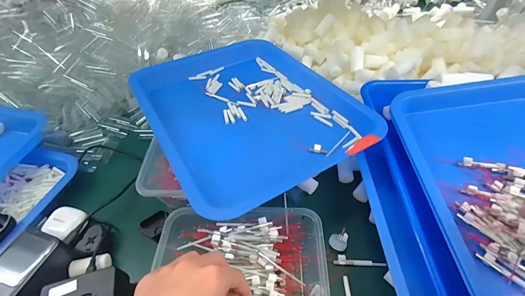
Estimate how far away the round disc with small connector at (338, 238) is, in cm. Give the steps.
Opposite edges: (343, 227), (343, 251)
Actual size ≈ 2.9 cm
Apparent size = 251 − 227 = 24 px
Focal length ≈ 280 px
Depth = focal length × actual size / apparent size = 280 × 2.9 / 24 = 33.8 cm
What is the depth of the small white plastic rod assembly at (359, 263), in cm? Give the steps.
Opposite edges: (332, 261), (386, 263)
Actual size ≈ 6.3 cm
Apparent size = √((386 − 332)² + (263 − 261)²) = 54 px
Depth = focal length × actual size / apparent size = 280 × 6.3 / 54 = 32.7 cm
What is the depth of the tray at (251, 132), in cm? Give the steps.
Opposite edges: (192, 207), (378, 113)
Actual size ≈ 31.7 cm
Apparent size = √((378 − 192)² + (207 − 113)²) = 208 px
Depth = focal length × actual size / apparent size = 280 × 31.7 / 208 = 42.7 cm
